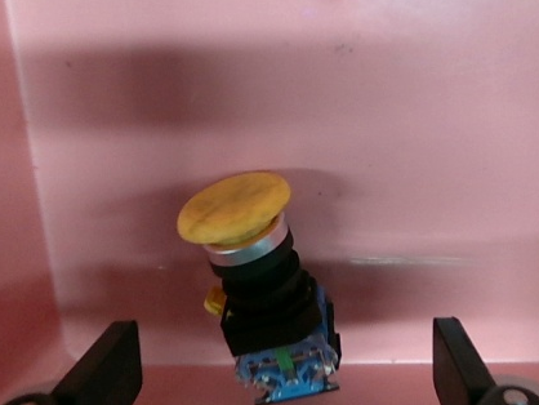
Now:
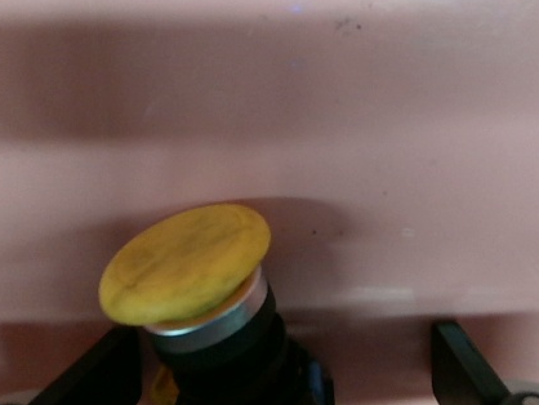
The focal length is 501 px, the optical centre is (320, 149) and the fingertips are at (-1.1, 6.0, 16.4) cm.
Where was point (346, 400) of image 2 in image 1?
[344, 320]
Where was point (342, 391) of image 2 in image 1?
[341, 312]
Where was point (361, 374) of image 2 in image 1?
[355, 300]
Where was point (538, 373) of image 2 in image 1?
[483, 301]
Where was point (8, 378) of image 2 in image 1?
[97, 303]
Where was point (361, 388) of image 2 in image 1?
[355, 311]
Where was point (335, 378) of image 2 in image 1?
[335, 302]
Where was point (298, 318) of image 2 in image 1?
[308, 255]
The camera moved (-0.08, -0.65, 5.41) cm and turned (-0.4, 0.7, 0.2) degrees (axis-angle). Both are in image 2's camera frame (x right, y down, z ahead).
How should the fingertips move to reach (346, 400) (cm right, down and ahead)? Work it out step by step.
In image 1: (344, 320)
Lens distortion: small
Corrected for the turn = (344, 320) rotated by (0.4, -0.7, -0.2) degrees = (338, 316)
Parallax in y = 316 - 400 = -84 px
Pixels from centre = 316 - 149 = 167 px
Depth = (focal length * move down - pixels from centre * move ahead) / parallax = (501 * (-0.65) - 167 * 5.41) / (-84) = (-325.65 - 903.47) / (-84) = -1229.12 / (-84) = 14.6 cm
Right of the camera = (x - centre x) * depth / focal length = (346 - 320) * 14.6 / 501 = 0.8 cm
Down from the camera = (y - centre y) * depth / focal length = (400 - 149) * 14.6 / 501 = 7.3 cm
Offset = (right, down, depth) - fingertips = (0.8, 7.3, 14.6) - (-1.1, 6.0, 16.4) = (1.9, 1.3, -1.8) cm
Would closing now pinch that exact spot? maybe
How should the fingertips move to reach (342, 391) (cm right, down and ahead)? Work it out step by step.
In image 1: (341, 312)
Lens distortion: small
Corrected for the turn = (341, 312) rotated by (0.4, -0.7, -0.2) degrees = (335, 308)
Parallax in y = 308 - 391 = -83 px
Pixels from centre = 308 - 149 = 159 px
Depth = (focal length * move down - pixels from centre * move ahead) / parallax = (501 * (-0.65) - 159 * 5.41) / (-83) = (-325.65 - 860.19) / (-83) = -1185.84 / (-83) = 14.3 cm
Right of the camera = (x - centre x) * depth / focal length = (342 - 320) * 14.3 / 501 = 0.6 cm
Down from the camera = (y - centre y) * depth / focal length = (391 - 149) * 14.3 / 501 = 6.9 cm
Offset = (right, down, depth) - fingertips = (0.6, 6.9, 14.3) - (-1.1, 6.0, 16.4) = (1.7, 0.9, -2.1) cm
Would closing now pinch that exact spot? yes
